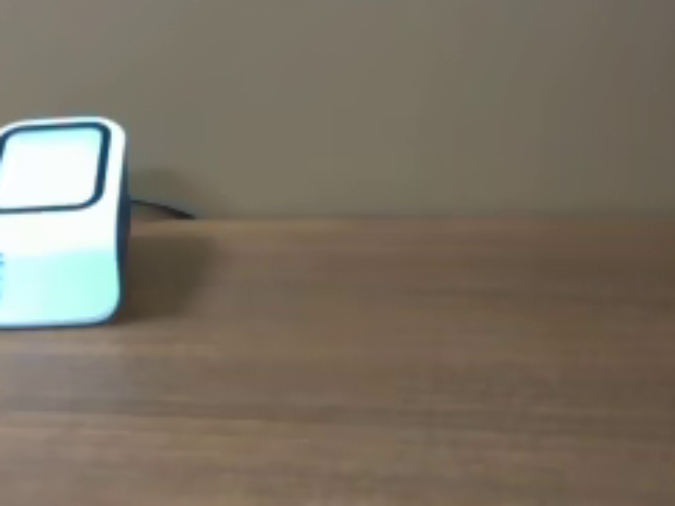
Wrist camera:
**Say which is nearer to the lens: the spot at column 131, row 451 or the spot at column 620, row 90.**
The spot at column 131, row 451

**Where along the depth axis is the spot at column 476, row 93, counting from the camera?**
Around 0.591 m

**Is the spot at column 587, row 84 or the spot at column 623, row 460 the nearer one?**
The spot at column 623, row 460

